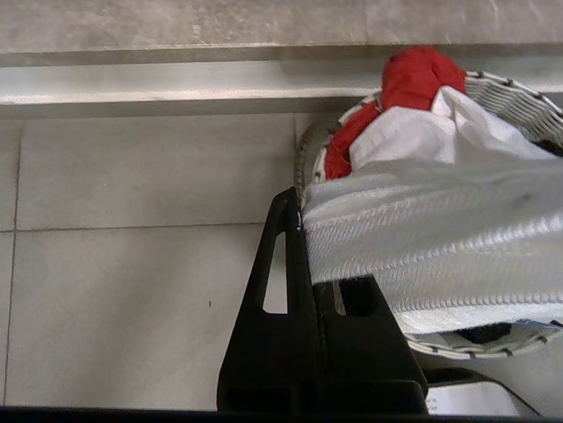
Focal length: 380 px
Q: Estimate the extra distance from the camera to the spot at column 554, row 397 compared with the spot at column 373, row 53. Round it.
A: 14 centimetres
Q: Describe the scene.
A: A black gripper reaches over a grey tiled floor and holds a white, ribbed-looking piece of fabric. The fabric lies across a round woven basket that also has red and white cloth in it. A pale ledge or step runs along the top of the view.
Q: Could you estimate how far the red cloth seen at column 414, row 77 is from the camera? Round it.
A: 48 centimetres
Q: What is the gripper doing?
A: It seems to be holding a piece of white fabric at the basket, either putting it in or taking it out.
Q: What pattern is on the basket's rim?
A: The pale woven rim has small dark marks spaced along it.
